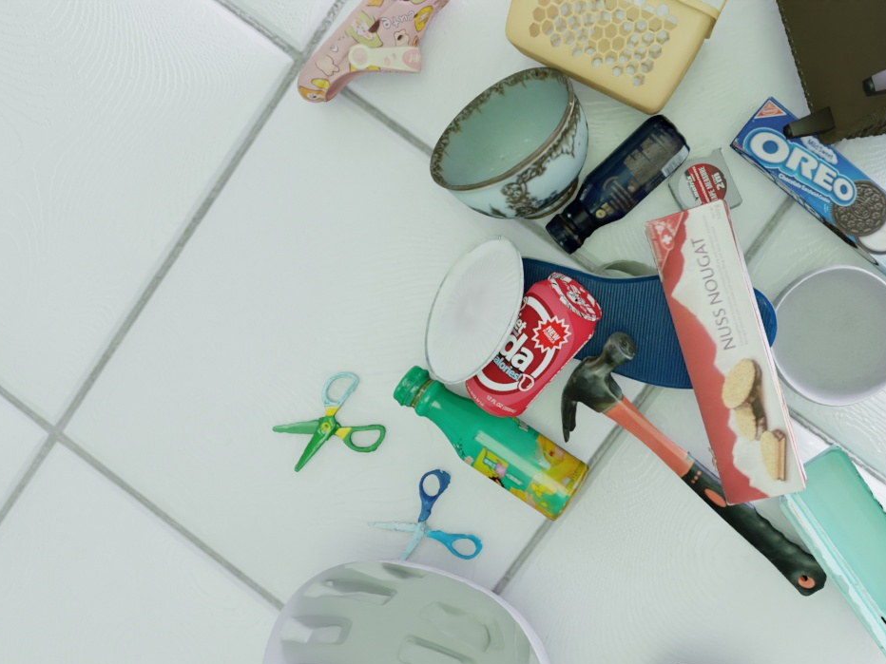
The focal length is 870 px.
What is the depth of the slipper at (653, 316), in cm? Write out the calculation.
Opposite edges: (522, 292), (776, 329)
Actual size across the line of sight ≈ 25.7 cm
Size in pixels = √((776 - 522)² + (329 - 292)²) = 257 px
Depth = focal length · actual size / size in pixels = 870 · 25.7 / 257 = 87.0 cm
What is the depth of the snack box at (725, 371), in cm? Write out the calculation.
Opposite edges: (685, 209), (771, 498)
Actual size across the line of sight ≈ 27.5 cm
Size in pixels = √((771 - 685)² + (498 - 209)²) = 302 px
Depth = focal length · actual size / size in pixels = 870 · 27.5 / 302 = 79.2 cm
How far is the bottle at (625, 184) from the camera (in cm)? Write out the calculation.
Opposite edges: (556, 243), (677, 129)
Actual size across the line of sight ≈ 16.5 cm
Size in pixels = √((677 - 556)² + (243 - 129)²) = 166 px
Depth = focal length · actual size / size in pixels = 870 · 16.5 / 166 = 86.5 cm
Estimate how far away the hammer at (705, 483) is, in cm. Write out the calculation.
Opposite edges: (604, 343), (812, 594)
Actual size across the line of sight ≈ 32.4 cm
Size in pixels = √((812 - 604)² + (594 - 343)²) = 326 px
Depth = focal length · actual size / size in pixels = 870 · 32.4 / 326 = 86.5 cm
